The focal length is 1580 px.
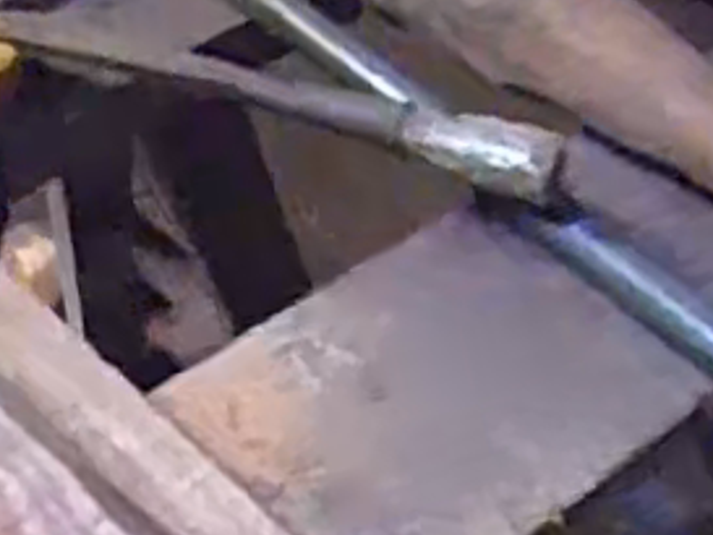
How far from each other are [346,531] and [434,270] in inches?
4.77

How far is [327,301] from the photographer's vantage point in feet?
1.98

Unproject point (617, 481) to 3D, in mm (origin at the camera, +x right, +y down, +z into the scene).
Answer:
(89, 73, 542)

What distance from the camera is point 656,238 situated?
632 millimetres

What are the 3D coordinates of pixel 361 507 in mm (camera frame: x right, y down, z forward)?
(2, 83, 542)

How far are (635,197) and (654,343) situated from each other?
0.09 m

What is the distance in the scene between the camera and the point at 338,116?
0.63m

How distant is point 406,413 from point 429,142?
0.363ft

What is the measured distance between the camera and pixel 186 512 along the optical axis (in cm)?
49.1

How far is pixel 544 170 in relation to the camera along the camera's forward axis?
596 mm

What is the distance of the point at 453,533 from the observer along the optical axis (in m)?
0.53

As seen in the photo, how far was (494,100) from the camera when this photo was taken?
686mm

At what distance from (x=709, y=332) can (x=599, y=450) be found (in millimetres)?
62

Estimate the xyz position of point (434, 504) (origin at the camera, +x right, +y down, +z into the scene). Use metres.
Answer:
(0.027, 0.081, 0.541)

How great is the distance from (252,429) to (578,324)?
0.13m

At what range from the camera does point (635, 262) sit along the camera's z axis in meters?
0.60

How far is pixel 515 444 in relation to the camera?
55.6cm
